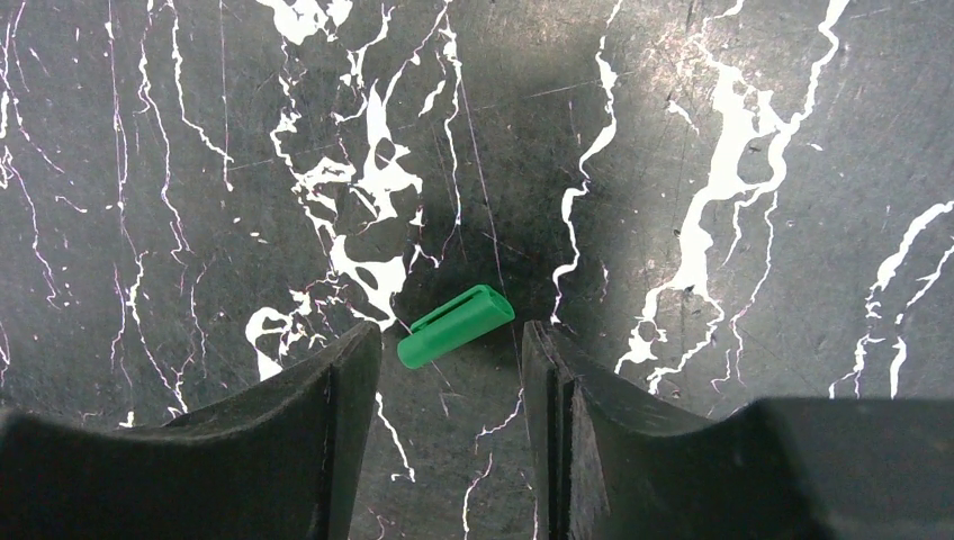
The length of the green cap is about 41 mm.
Edge to edge, the green cap spans 14 mm.
From where the picture was taken, the green cap is about 154 mm away.
